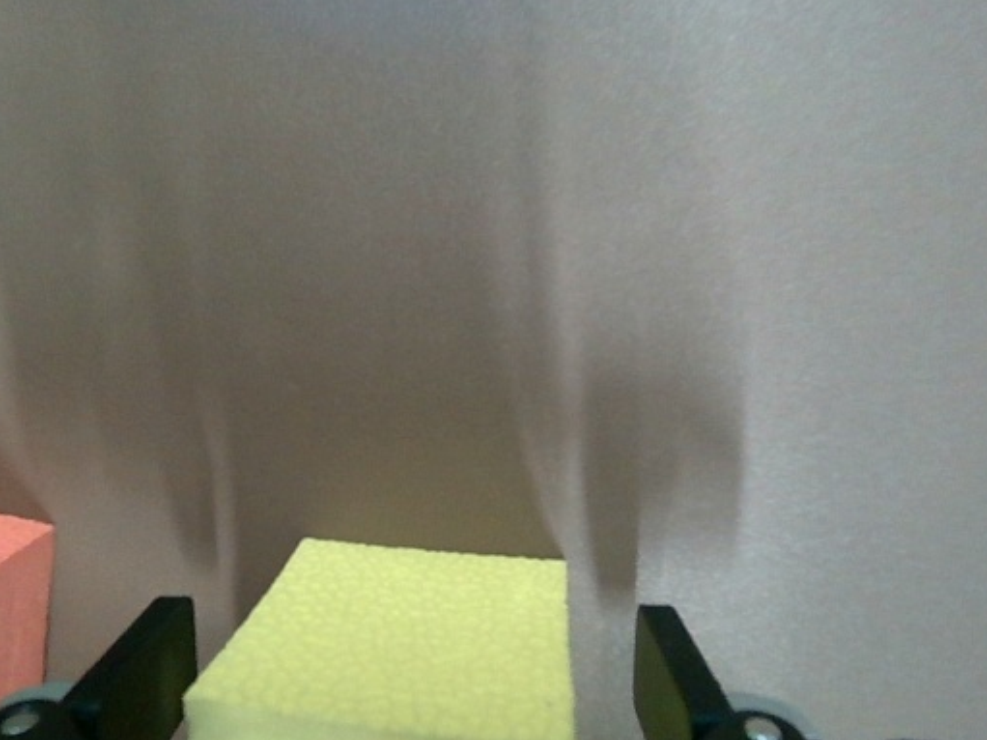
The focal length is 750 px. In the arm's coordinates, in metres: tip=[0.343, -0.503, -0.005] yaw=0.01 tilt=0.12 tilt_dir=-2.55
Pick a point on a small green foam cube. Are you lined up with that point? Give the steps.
Small green foam cube: at (394, 679)
Going straight down, the gripper lands at: (420, 631)
Offset right in the picture ≈ 0.004 m
Offset up in the picture ≈ 0.019 m (as if seen from straight overhead; perspective puts the point's pixel below the landing spot)
Picture right, in the arm's axes = (cos(yaw), sin(yaw)) = (cos(0.01), sin(0.01)) = (1.000, 0.010)
Picture up, in the arm's axes = (-sin(yaw), cos(yaw)) = (-0.010, 1.000)
Move = offset right · picture right + offset up · picture up = 0.004 · (1.000, 0.010) + 0.019 · (-0.010, 1.000) = (0.004, 0.019) m
New position = tip + move = (0.343, -0.503) + (0.004, 0.019) = (0.347, -0.484) m
Distance to move = √(0.004² + 0.019²) = 0.019 m
Lined up (within 0.02 m)? 0.019 < 0.02, so yes
